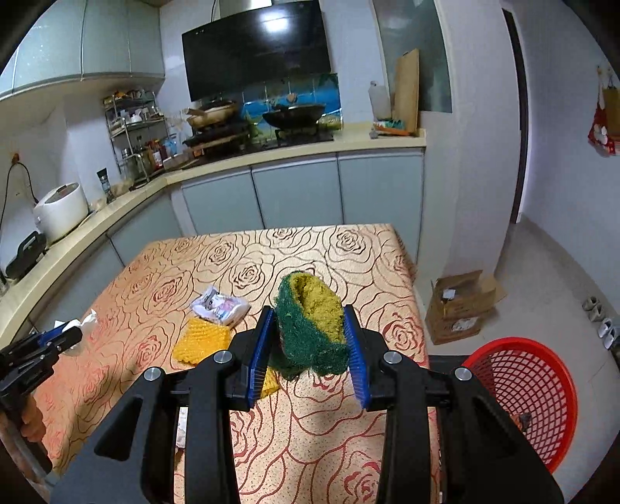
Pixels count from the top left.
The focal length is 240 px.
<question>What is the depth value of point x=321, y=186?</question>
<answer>~0.977 m</answer>
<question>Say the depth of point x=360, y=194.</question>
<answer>~0.991 m</answer>
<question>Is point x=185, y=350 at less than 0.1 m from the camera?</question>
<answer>no</answer>
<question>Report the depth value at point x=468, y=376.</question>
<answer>~0.062 m</answer>
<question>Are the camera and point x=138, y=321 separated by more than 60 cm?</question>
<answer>no</answer>
